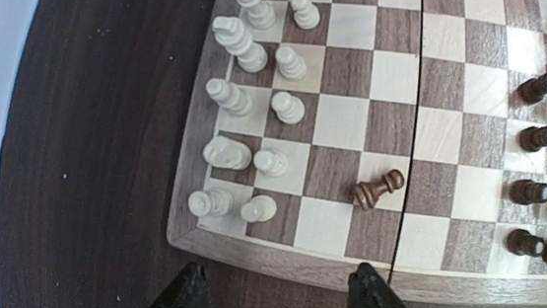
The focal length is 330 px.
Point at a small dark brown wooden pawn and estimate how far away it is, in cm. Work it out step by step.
Pixel: (368, 192)
Edges: (356, 201), (402, 173)
Size in pixels = √((402 − 356)² + (201 − 173)²) = 54 px
Physical size ≈ 2.9 cm
Distance = focal length × physical size ÷ size in pixels = 330 × 2.9 ÷ 54 = 17.7 cm
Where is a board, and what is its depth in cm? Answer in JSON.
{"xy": [420, 50], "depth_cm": 18.7}
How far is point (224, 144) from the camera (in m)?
0.167
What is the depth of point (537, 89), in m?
0.148
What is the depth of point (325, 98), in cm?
19.5
